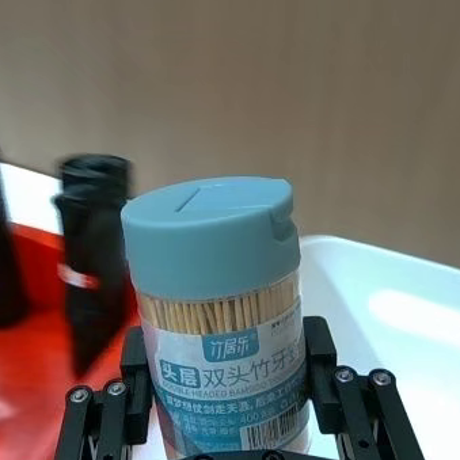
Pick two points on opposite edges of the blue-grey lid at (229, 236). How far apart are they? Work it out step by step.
True size ≈ 4.2 cm
Edges: (126, 249), (295, 228)
Size in the image = √((295 − 126)² + (249 − 228)²) = 170 px
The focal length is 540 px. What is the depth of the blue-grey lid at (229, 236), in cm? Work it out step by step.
Distance = focal length × true size ÷ size in the image = 540 × 4.2 ÷ 170 = 13.3 cm
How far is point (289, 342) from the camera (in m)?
0.135
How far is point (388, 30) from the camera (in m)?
0.398
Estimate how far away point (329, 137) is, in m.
0.460
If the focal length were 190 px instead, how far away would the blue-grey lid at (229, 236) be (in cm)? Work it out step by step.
Distance = focal length × true size ÷ size in the image = 190 × 4.2 ÷ 170 = 4.7 cm
